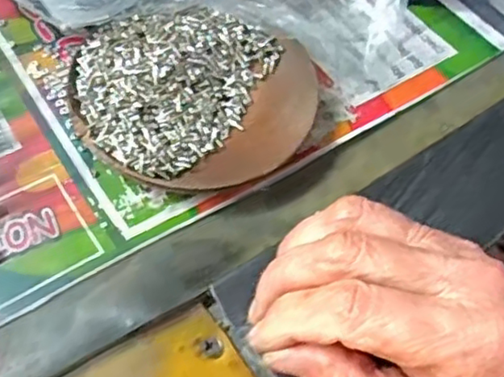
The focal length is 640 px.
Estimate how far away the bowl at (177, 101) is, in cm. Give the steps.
Endpoints: (68, 99), (319, 99)
True size ≈ 11.8 cm
Apparent size = 319 - 68 = 251 px
Distance from the camera = focal length · true size / apparent size = 640 · 11.8 / 251 = 30.1 cm
